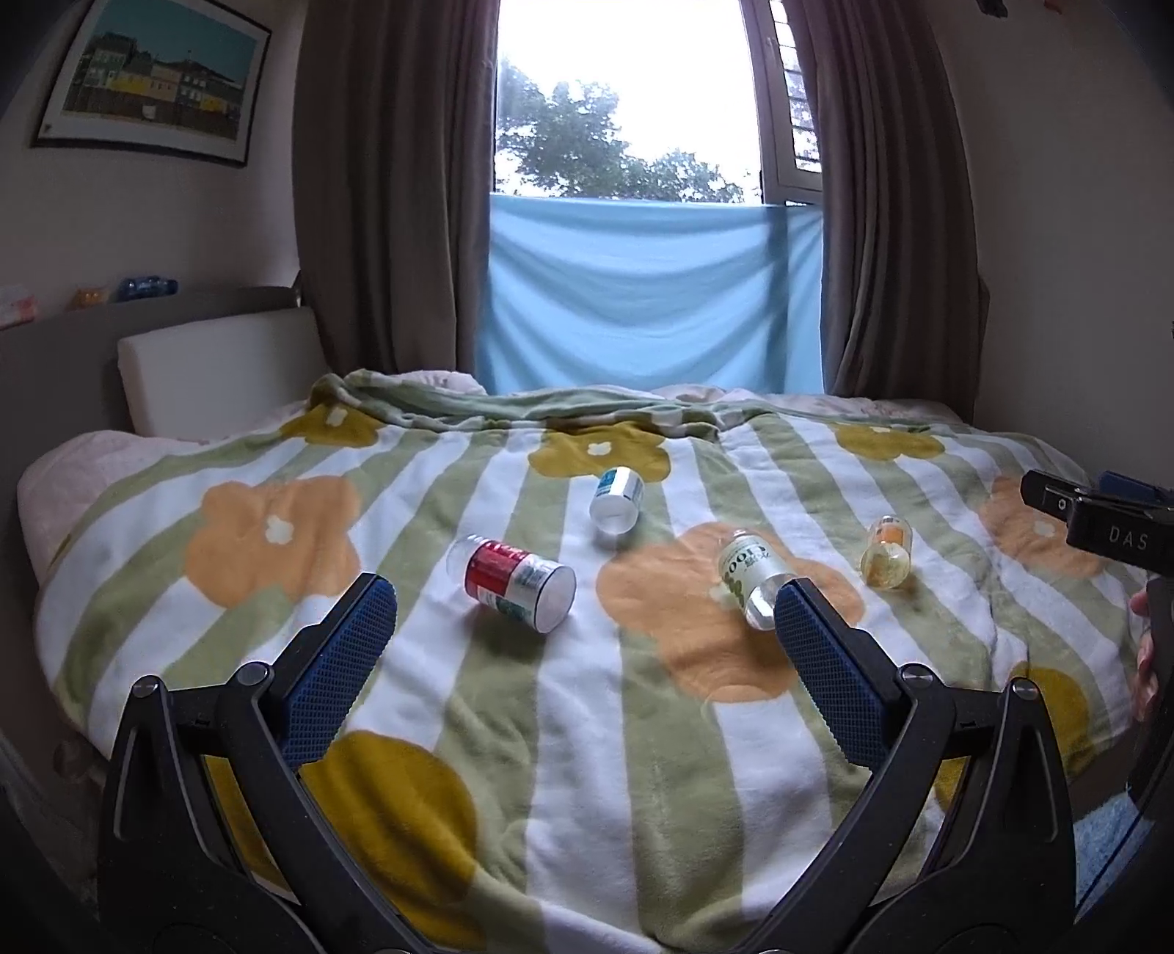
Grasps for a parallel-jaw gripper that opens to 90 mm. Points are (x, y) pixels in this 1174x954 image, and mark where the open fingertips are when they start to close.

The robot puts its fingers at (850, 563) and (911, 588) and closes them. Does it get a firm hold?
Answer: No

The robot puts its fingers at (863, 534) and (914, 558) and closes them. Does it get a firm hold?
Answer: Yes

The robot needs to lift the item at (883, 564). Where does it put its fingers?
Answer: [[860, 544], [917, 561]]

